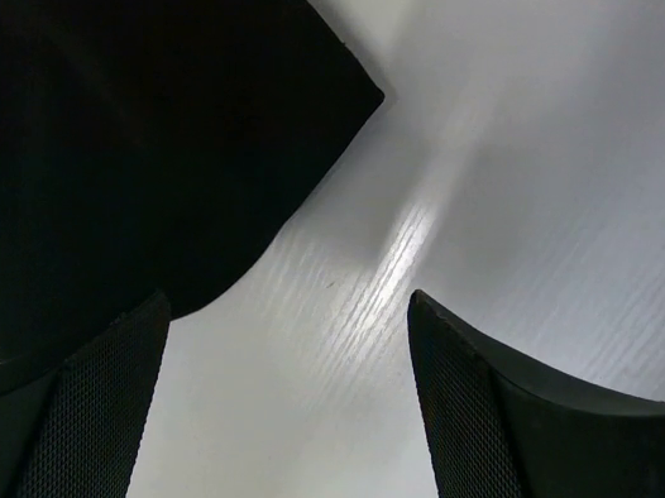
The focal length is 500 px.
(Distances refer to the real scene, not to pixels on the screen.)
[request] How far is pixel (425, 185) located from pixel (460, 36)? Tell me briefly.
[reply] Around 2.0 inches, point to point.
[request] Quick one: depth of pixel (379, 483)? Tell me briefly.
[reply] Roughly 8.4 inches from the viewpoint.
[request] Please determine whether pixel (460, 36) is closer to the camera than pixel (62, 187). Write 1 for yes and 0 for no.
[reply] 1
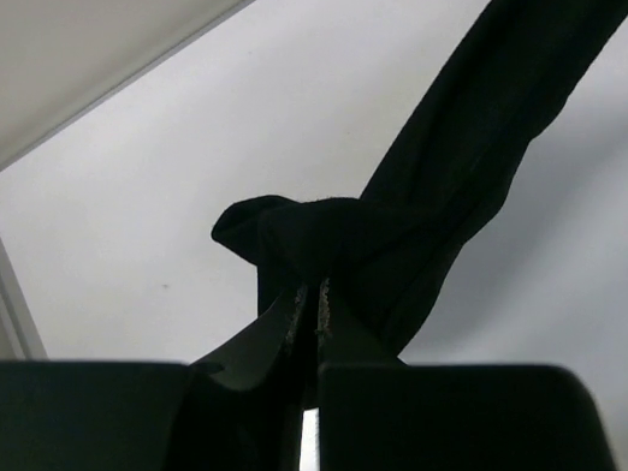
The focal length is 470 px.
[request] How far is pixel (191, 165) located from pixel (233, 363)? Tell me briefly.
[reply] Around 21.0 inches, point to point.
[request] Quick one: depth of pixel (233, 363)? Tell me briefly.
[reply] Roughly 3.1 inches from the viewpoint.
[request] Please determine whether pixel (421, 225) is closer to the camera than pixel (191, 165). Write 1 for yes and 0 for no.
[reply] 1
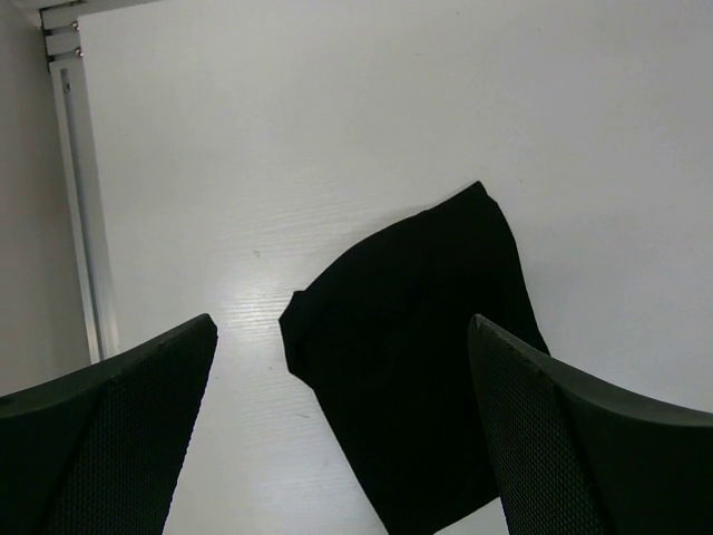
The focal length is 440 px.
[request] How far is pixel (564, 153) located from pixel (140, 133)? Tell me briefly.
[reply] Around 17.1 inches, point to point.
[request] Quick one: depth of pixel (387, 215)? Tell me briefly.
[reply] Roughly 17.3 inches from the viewpoint.
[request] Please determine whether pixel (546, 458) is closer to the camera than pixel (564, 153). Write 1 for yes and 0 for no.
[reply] 1
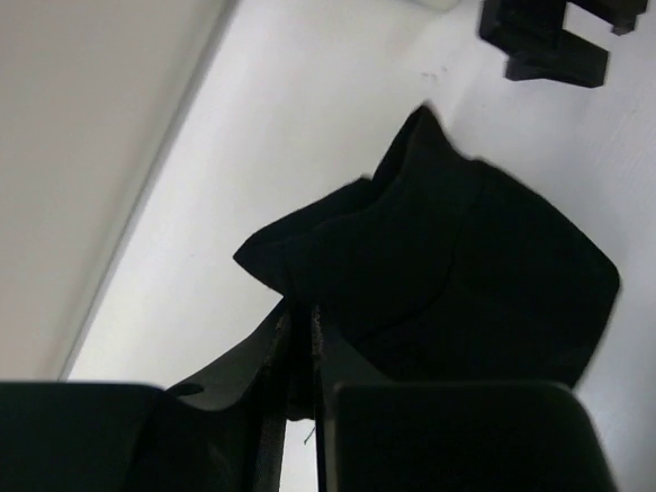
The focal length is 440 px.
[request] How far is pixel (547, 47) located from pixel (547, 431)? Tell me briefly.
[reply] Around 11.1 inches, point to point.
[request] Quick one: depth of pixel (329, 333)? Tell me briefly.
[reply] Roughly 4.2 inches from the viewpoint.
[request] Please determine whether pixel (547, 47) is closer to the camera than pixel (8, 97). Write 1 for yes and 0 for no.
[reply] 1
